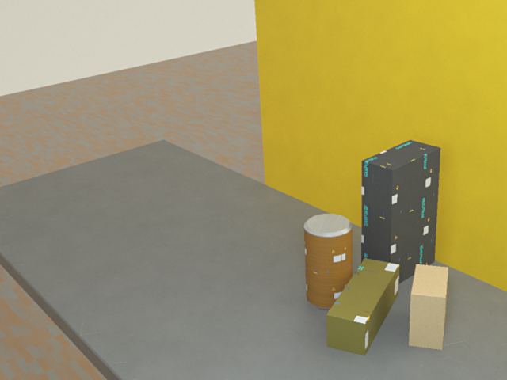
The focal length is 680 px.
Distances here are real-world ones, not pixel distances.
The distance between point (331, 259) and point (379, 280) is 2.9 inches.
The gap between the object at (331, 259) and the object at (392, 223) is 1.7 inches.
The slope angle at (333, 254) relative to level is 90 deg.
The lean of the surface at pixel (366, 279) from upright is 90 deg.
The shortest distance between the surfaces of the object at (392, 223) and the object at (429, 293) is 2.6 inches.
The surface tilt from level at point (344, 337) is 90 deg.
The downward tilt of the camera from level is 24 deg.
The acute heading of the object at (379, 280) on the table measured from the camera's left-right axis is 63 deg.
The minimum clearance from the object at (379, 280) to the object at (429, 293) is 1.3 inches.
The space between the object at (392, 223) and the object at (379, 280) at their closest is 0.2 inches.
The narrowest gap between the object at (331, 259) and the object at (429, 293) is 3.5 inches.
